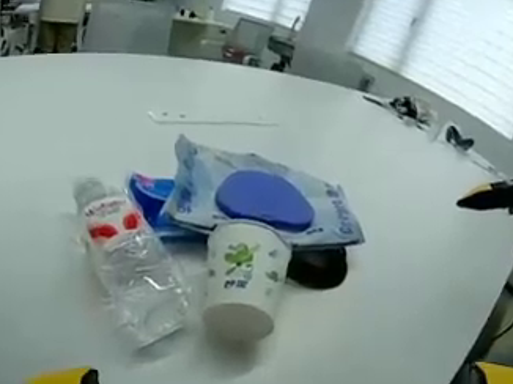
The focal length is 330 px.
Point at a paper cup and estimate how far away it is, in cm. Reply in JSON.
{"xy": [241, 279], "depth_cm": 23.5}
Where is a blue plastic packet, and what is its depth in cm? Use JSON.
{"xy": [260, 197], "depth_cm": 35.4}
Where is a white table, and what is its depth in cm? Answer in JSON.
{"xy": [5, 167], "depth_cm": 30.3}
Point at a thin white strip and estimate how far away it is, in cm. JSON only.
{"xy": [211, 115], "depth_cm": 64.2}
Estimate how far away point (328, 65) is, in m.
1.831
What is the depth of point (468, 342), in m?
0.342
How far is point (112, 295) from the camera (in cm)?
21.6
